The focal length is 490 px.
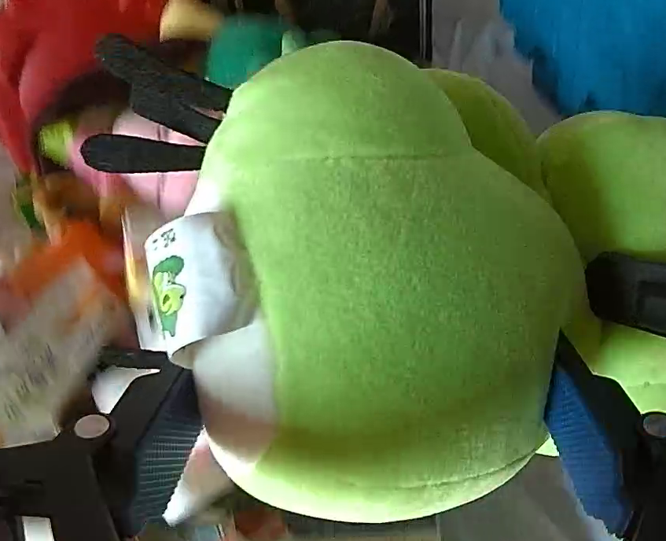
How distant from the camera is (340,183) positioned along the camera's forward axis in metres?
0.092

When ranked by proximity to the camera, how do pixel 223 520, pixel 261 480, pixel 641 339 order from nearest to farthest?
pixel 261 480
pixel 641 339
pixel 223 520

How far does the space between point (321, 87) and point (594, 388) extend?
3.25 inches

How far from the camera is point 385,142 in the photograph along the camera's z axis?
9.4 cm

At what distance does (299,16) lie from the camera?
0.529 meters

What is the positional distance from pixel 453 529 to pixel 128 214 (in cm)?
28.3

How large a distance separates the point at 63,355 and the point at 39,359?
14mm

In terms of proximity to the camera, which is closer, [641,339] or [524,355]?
[524,355]

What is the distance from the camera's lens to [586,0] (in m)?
0.312

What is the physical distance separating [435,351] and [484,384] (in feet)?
0.044

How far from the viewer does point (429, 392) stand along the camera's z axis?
3.62 inches

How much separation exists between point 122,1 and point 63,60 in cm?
8.8

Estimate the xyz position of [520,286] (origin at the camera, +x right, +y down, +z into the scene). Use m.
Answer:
(0.039, 0.004, 0.098)

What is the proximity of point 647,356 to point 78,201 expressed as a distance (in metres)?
0.361

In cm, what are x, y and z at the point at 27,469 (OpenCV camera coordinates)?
(-5.5, 3.8, 6.9)

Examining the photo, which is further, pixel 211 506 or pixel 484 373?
pixel 211 506

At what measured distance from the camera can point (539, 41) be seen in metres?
0.396

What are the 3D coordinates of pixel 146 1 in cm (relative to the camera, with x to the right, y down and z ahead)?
(-20.1, -27.0, 41.9)

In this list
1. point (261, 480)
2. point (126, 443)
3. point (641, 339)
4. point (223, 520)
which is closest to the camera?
point (126, 443)

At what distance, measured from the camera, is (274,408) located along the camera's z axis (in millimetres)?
95

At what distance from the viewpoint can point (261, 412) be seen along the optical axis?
0.314 feet

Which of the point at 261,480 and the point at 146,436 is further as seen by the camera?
the point at 261,480

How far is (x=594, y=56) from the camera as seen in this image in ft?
1.081
